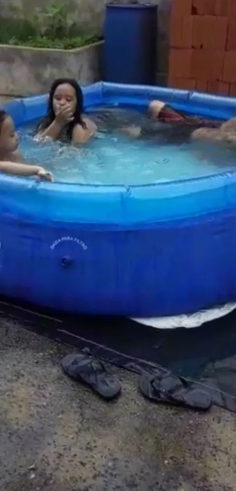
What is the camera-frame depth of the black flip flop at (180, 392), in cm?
273.2
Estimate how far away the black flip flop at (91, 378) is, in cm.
285.7
